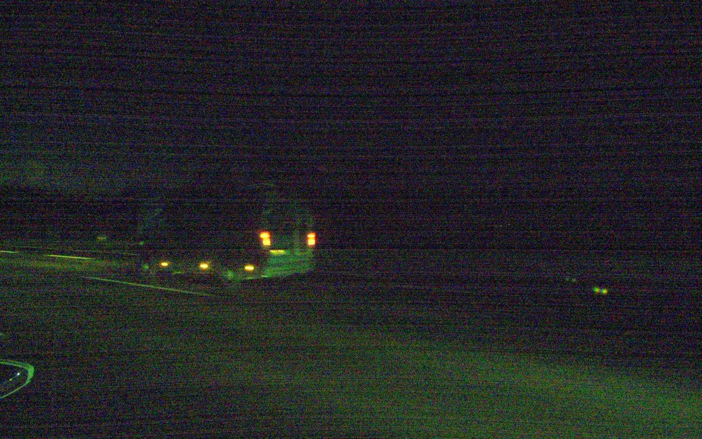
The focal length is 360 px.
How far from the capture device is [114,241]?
96.2 feet

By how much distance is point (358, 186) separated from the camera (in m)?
21.9

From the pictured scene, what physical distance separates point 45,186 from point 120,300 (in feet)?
219

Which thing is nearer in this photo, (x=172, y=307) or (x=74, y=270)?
(x=172, y=307)

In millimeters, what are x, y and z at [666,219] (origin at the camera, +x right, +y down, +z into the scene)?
(11404, -236, 12998)

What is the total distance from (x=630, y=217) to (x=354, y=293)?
14.3 metres

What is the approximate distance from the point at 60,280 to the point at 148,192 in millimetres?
20136

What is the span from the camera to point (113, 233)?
35.2 metres

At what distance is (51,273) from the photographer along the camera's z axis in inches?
498

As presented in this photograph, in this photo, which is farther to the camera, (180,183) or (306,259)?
(180,183)

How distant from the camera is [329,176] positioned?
2219cm

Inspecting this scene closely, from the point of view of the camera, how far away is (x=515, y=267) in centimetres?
1245

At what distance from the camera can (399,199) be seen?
20.9m

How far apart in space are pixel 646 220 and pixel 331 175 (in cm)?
1556

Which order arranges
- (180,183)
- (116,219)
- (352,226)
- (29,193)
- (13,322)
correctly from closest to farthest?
(13,322)
(352,226)
(180,183)
(116,219)
(29,193)

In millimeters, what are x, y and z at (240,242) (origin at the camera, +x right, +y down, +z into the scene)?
(-2856, 399, 9203)

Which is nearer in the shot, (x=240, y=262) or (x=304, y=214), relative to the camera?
(x=304, y=214)

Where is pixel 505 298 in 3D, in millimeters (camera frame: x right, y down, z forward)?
(3523, 1586, 8203)

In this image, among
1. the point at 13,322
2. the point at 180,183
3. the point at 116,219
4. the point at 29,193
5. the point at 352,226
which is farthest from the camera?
the point at 29,193

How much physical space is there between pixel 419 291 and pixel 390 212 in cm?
1172

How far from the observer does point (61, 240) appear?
35.2 metres

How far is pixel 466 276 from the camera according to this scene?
12312 mm

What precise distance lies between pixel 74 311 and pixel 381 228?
15.0 metres
